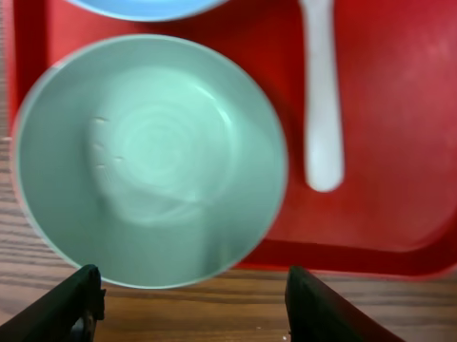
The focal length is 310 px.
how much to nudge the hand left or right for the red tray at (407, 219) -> right: 14.6 centimetres
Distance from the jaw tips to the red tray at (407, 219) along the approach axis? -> approximately 10.5 centimetres
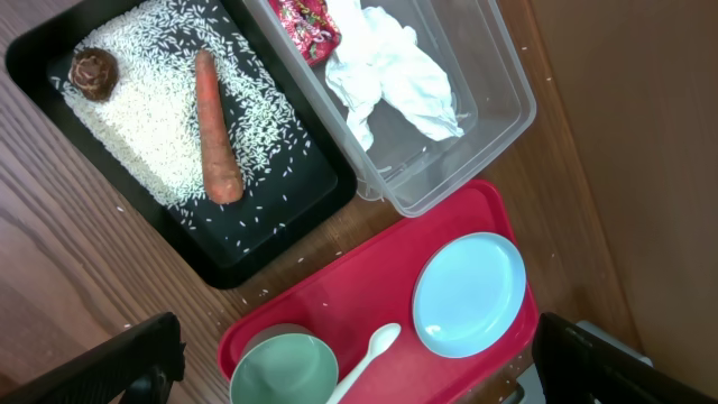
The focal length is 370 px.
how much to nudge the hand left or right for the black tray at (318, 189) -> left: 4.8 centimetres
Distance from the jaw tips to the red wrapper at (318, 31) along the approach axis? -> approximately 31.9 centimetres
